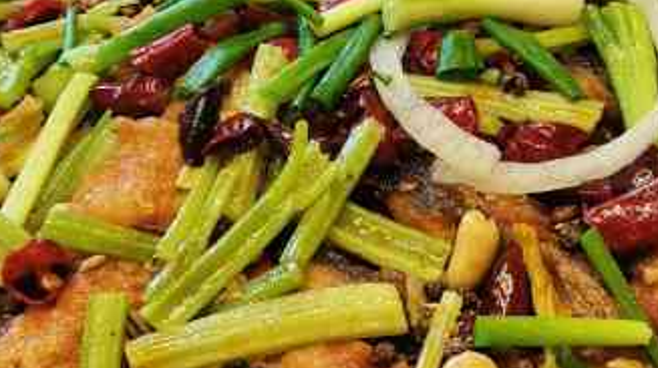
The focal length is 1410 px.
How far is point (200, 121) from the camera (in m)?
0.277
